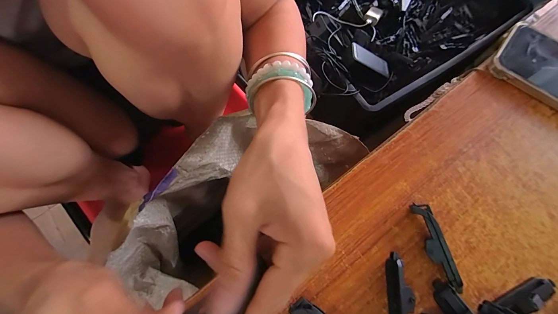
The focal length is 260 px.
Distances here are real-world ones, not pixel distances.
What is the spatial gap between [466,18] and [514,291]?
2.641 feet

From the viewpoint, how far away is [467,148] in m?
0.27

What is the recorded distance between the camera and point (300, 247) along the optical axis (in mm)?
128

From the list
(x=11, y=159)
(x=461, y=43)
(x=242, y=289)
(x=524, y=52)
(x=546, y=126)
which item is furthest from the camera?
(x=461, y=43)

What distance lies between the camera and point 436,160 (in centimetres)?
26.2

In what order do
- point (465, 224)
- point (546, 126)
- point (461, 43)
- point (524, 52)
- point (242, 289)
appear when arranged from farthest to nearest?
point (461, 43) → point (524, 52) → point (546, 126) → point (465, 224) → point (242, 289)

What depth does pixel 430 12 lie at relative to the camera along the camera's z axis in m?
0.77

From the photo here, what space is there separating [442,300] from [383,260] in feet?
0.18

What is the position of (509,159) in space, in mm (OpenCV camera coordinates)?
(235, 3, 266)

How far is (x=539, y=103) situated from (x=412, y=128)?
147mm

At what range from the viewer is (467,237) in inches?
9.44

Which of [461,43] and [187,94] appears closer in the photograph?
[187,94]

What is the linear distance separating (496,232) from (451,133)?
10.1 cm

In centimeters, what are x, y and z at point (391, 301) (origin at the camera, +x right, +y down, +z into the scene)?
(9.4, 12.1, 22.0)

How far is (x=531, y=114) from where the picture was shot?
0.28 m

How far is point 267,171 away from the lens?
14.0 cm

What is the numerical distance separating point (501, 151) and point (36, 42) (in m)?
0.42

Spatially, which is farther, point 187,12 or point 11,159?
point 11,159

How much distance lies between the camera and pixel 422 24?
744mm

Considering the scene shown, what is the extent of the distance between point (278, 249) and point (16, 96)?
7.72 inches

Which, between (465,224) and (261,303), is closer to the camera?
(261,303)

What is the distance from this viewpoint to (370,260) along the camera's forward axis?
232 mm

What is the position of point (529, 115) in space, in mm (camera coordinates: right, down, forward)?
(269, -44, 281)
